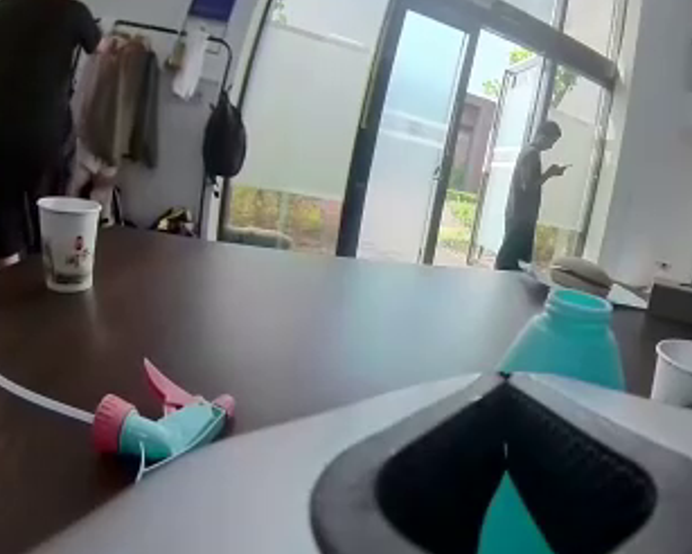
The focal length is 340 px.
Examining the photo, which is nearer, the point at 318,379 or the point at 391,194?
the point at 318,379

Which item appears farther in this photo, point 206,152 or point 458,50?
point 458,50

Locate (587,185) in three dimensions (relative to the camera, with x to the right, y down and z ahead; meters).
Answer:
(2.405, -0.887, 2.775)

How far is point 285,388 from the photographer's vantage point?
0.942 ft

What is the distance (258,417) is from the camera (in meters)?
0.252

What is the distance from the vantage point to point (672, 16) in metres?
1.798

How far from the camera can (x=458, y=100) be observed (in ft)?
7.897

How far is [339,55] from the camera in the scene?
231.3 centimetres

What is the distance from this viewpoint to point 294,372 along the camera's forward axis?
308 mm

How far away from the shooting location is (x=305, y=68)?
7.679ft

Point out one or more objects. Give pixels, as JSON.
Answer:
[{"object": "bottle", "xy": [566, 341]}]

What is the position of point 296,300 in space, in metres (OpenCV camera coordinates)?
(-0.062, 0.030, 0.459)

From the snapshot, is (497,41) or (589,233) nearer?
(497,41)

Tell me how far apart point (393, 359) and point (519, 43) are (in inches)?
125.48

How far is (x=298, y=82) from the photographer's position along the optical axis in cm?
237.2

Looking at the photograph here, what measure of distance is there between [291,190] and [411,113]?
1092 millimetres

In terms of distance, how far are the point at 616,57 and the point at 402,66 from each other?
2377 millimetres

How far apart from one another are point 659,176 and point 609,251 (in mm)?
1092
